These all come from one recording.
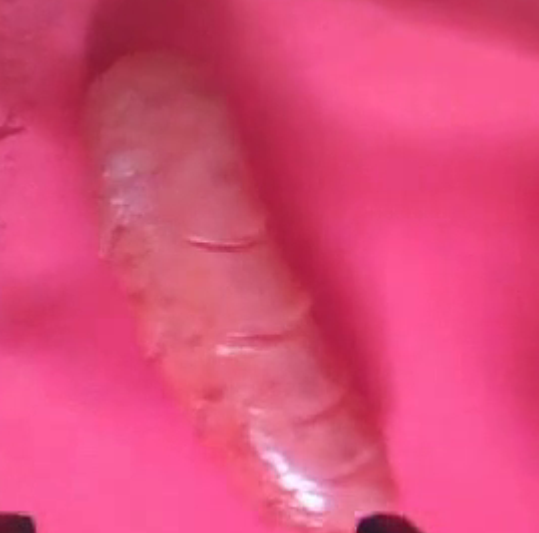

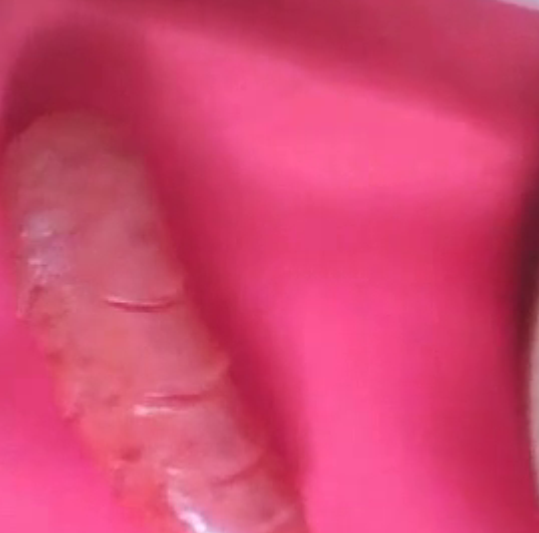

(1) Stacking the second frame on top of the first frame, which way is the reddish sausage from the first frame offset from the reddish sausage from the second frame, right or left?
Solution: Right
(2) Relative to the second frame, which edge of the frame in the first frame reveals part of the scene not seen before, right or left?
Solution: Left
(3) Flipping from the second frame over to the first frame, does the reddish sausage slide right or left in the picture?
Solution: Right
